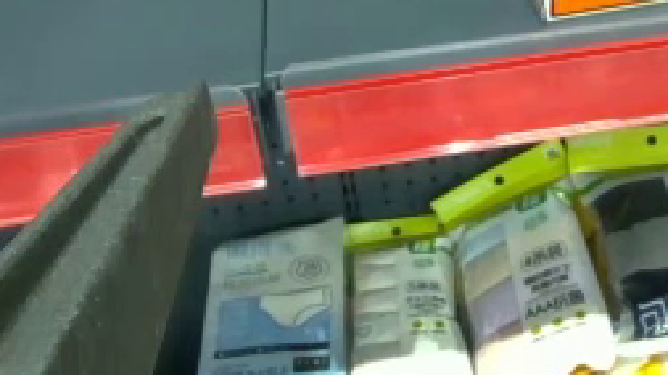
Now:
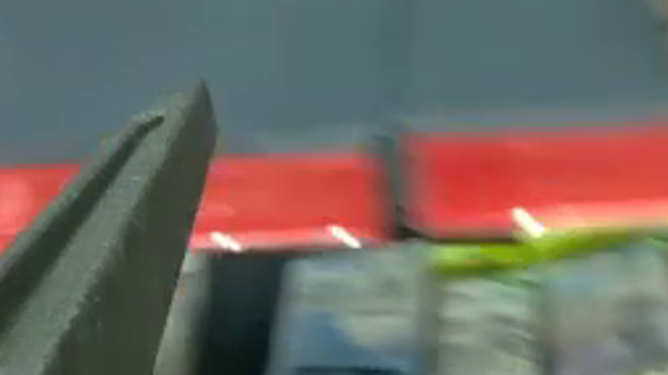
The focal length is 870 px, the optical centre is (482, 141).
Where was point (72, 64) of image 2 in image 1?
out of view
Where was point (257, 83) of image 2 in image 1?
[135, 57]
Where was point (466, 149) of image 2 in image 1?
[336, 98]
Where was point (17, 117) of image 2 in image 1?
out of view
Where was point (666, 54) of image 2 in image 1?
out of view
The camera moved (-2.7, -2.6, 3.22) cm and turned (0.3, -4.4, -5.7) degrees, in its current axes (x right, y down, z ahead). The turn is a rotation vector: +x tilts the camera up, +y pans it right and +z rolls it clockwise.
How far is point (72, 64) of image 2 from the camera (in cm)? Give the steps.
Match in image 1: out of view, so can't triangulate
Estimated depth ≈ 40.7 cm
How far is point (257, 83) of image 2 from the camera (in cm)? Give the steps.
Match in image 1: (135, 57)
Lens distortion: small
Without the rotation = (135, 57) rotated by (-0.3, 4.4, 5.7) degrees = (220, 34)
Shift in y = 34 − 83 = -49 px
Pixels from centre = 34 − 141 = -107 px
Depth = (focal length × move down − pixels from centre × move ahead) ÷ shift = (870 × (-2.6) − (-107) × 3.22) ÷ (-49) = (-2262 − (-344.54)) ÷ (-49) = -1917.46 ÷ (-49) = 39.1 cm
